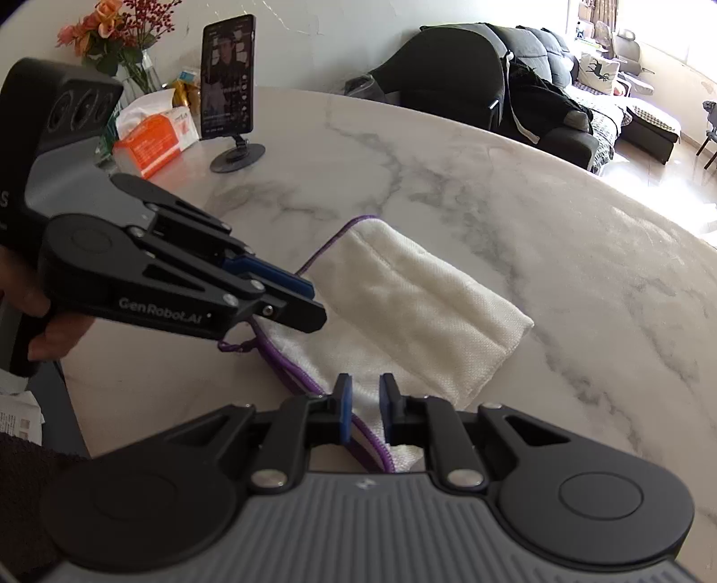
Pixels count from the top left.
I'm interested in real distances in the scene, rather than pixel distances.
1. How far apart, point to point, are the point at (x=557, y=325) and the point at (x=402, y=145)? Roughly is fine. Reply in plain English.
Around 30 cm, point to point.
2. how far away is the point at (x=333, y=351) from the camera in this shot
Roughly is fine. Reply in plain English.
20 cm or so.
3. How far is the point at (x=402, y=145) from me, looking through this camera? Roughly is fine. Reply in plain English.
The point at (x=402, y=145) sits about 40 cm away.
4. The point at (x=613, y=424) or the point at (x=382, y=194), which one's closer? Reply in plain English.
The point at (x=613, y=424) is closest.
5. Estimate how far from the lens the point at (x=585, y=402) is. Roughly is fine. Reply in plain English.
Approximately 18 cm.
